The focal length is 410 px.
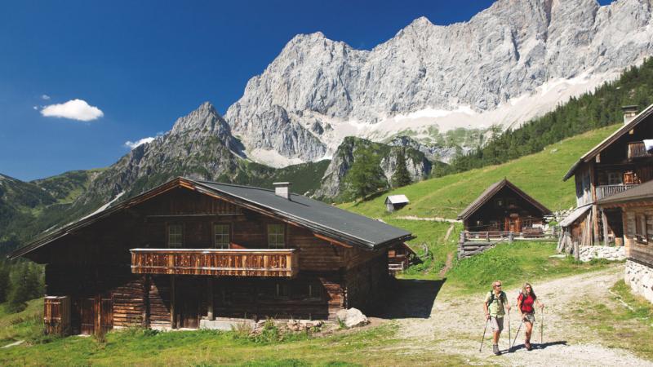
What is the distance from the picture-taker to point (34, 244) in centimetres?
2405

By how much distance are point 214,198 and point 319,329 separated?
354 inches

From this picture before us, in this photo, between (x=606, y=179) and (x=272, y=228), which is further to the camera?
(x=606, y=179)

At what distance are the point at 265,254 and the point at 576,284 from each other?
55.0ft

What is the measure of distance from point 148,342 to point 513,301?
1872cm

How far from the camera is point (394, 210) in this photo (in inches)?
3056

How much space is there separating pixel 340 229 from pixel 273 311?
5.66m

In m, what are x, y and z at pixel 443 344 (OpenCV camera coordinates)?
(4.28, 5.90, 15.03)

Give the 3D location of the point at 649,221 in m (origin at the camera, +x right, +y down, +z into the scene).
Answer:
(14.79, 1.74, 18.83)

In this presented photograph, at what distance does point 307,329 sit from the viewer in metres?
19.4

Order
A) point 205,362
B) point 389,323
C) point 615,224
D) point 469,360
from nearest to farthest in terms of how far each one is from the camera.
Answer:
point 469,360 → point 205,362 → point 389,323 → point 615,224

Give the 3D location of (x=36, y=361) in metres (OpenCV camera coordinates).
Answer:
(-12.87, 7.91, 18.23)

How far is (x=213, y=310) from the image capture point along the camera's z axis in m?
22.2

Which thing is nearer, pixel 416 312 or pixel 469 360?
pixel 469 360

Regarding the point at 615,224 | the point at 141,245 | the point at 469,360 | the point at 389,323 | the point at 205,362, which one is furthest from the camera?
the point at 615,224

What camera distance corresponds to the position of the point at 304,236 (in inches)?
818

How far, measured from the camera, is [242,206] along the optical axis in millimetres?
21000

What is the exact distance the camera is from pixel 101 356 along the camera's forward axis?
18.6 meters

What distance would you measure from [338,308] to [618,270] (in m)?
17.0

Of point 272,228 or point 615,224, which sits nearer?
point 272,228

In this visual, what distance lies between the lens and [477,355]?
508 inches

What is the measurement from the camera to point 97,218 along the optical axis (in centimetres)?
2334

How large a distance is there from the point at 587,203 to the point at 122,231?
3493cm
